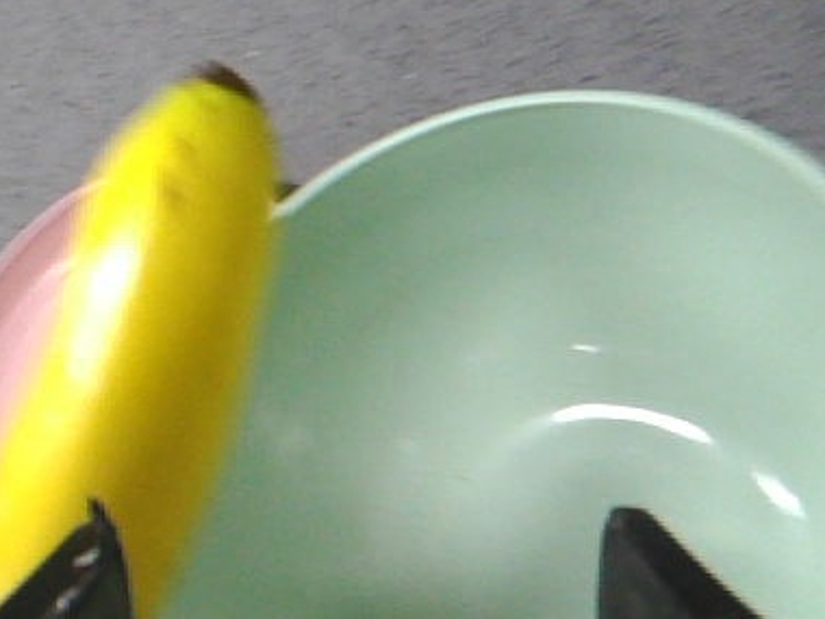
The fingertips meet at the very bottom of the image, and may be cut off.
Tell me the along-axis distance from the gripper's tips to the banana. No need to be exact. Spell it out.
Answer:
seven centimetres
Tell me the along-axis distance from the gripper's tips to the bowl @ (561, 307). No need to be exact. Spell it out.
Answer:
eighteen centimetres
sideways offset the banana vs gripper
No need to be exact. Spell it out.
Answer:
left: four centimetres
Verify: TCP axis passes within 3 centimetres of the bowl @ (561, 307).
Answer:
no
